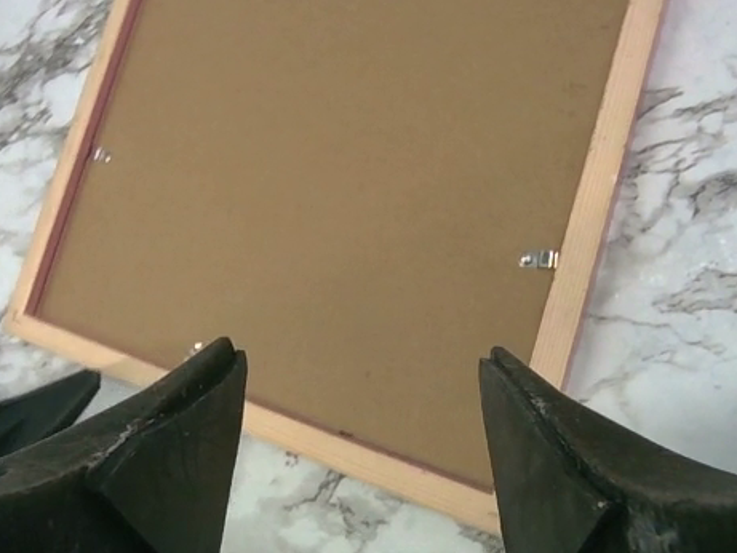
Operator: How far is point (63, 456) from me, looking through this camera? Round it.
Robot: That's 9 centimeters.
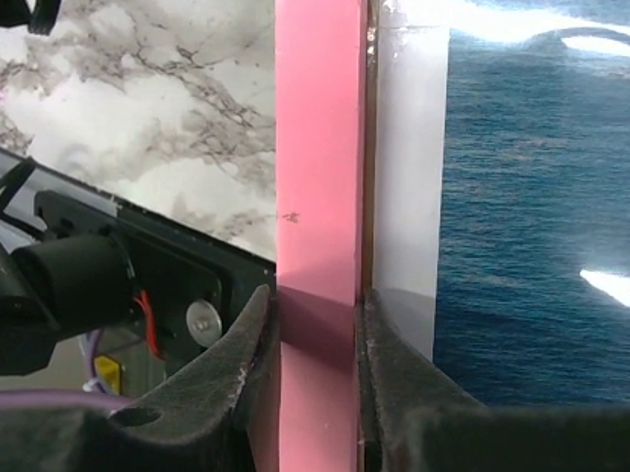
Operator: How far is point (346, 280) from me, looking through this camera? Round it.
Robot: That's 14 centimeters.
